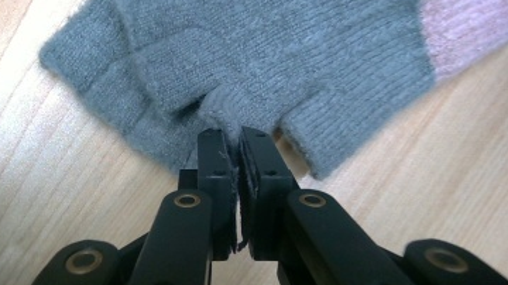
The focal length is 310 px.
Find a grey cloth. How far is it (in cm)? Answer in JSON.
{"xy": [304, 62], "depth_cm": 12.2}
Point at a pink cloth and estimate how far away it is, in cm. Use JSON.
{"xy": [464, 14], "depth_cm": 12.7}
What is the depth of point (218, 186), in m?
0.082
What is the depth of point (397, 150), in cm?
13.3
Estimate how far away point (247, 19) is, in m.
0.119
